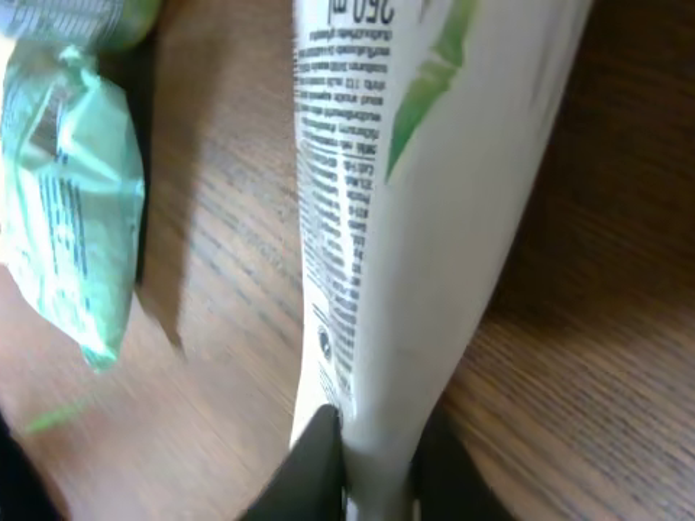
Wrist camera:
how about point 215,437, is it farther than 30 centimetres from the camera No.
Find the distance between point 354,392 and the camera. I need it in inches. About 2.9 inches.
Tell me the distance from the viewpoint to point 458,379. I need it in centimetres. About 11.9 centimetres.
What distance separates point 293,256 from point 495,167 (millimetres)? About 93 millimetres.
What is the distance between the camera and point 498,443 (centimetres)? About 11.5 centimetres.
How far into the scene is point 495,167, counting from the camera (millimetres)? About 64 millimetres.
